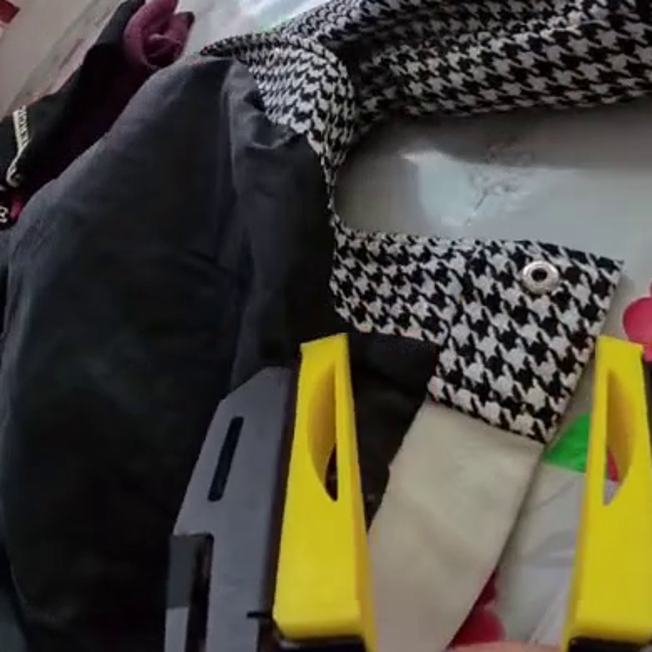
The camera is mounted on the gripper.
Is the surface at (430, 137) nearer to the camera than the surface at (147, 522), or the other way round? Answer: surface at (147, 522)
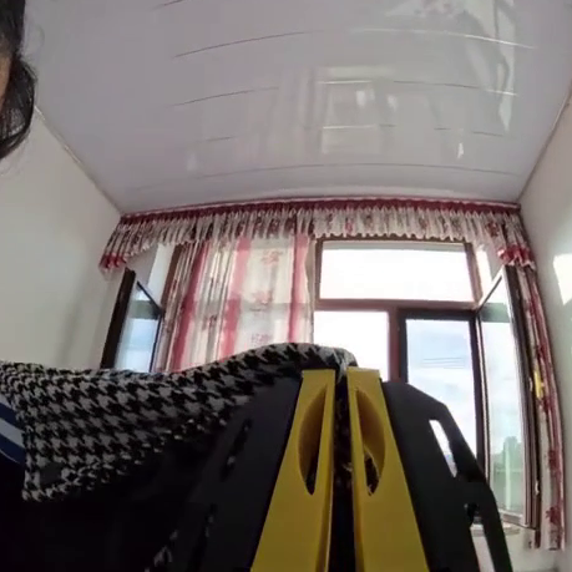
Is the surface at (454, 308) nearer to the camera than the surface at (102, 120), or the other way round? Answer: surface at (102, 120)
